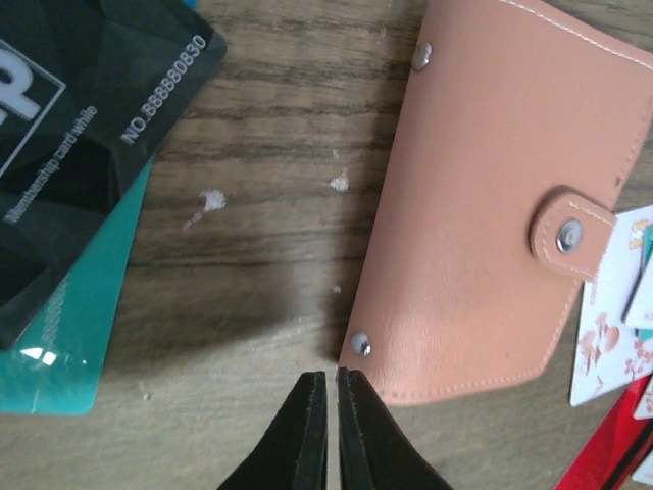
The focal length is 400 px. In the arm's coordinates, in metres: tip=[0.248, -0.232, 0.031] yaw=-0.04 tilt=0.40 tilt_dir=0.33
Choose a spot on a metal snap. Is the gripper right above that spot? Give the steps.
Metal snap: at (569, 234)
Spot straight below the gripper: (302, 344)
Gap right in the image ≈ 0.072 m
Gap up in the image ≈ 0.032 m
Image right, in the arm's axes = (cos(yaw), sin(yaw)) = (cos(-0.04), sin(-0.04)) = (0.999, -0.040)
Image up, in the arm's axes = (-sin(yaw), cos(yaw)) = (0.040, 0.999)
Move = gap right · image right + gap up · image up = 0.072 · (0.999, -0.040) + 0.032 · (0.040, 0.999) = (0.073, 0.029) m
New position = tip + move = (0.248, -0.232) + (0.073, 0.029) = (0.321, -0.203) m
Length of the move = √(0.073² + 0.029²) = 0.079 m
Lined up (within 0.02 m)? 0.079 ≥ 0.02, so no
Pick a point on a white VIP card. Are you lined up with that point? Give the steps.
White VIP card: at (613, 357)
Spot straight below the gripper: (302, 344)
Gap right in the image ≈ 0.142 m
Gap up in the image ≈ -0.037 m
Image right, in the arm's axes = (cos(yaw), sin(yaw)) = (cos(-0.04), sin(-0.04)) = (0.999, -0.040)
Image up, in the arm's axes = (-sin(yaw), cos(yaw)) = (0.040, 0.999)
Move = gap right · image right + gap up · image up = 0.142 · (0.999, -0.040) + (-0.037) · (0.040, 0.999) = (0.140, -0.043) m
New position = tip + move = (0.248, -0.232) + (0.140, -0.043) = (0.388, -0.275) m
Length of the move = √(0.140² + (-0.043)²) = 0.146 m
Lined up (within 0.02 m)? 0.146 ≥ 0.02, so no
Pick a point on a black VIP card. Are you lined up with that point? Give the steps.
Black VIP card: at (100, 76)
Spot straight below the gripper: (302, 344)
Gap right in the image ≈ -0.042 m
Gap up in the image ≈ 0.072 m
Image right, in the arm's axes = (cos(yaw), sin(yaw)) = (cos(-0.04), sin(-0.04)) = (0.999, -0.040)
Image up, in the arm's axes = (-sin(yaw), cos(yaw)) = (0.040, 0.999)
Move = gap right · image right + gap up · image up = -0.042 · (0.999, -0.040) + 0.072 · (0.040, 0.999) = (-0.039, 0.074) m
New position = tip + move = (0.248, -0.232) + (-0.039, 0.074) = (0.209, -0.158) m
Length of the move = √((-0.039)² + 0.074²) = 0.084 m
Lined up (within 0.02 m)? 0.084 ≥ 0.02, so no
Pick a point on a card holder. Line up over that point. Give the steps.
Card holder: at (526, 111)
Spot straight below the gripper: (302, 344)
Gap right in the image ≈ 0.054 m
Gap up in the image ≈ 0.064 m
Image right, in the arm's axes = (cos(yaw), sin(yaw)) = (cos(-0.04), sin(-0.04)) = (0.999, -0.040)
Image up, in the arm's axes = (-sin(yaw), cos(yaw)) = (0.040, 0.999)
Move = gap right · image right + gap up · image up = 0.054 · (0.999, -0.040) + 0.064 · (0.040, 0.999) = (0.057, 0.062) m
New position = tip + move = (0.248, -0.232) + (0.057, 0.062) = (0.305, -0.170) m
Length of the move = √(0.057² + 0.062²) = 0.084 m
Lined up already (within 0.02 m)? 0.084 ≥ 0.02, so no
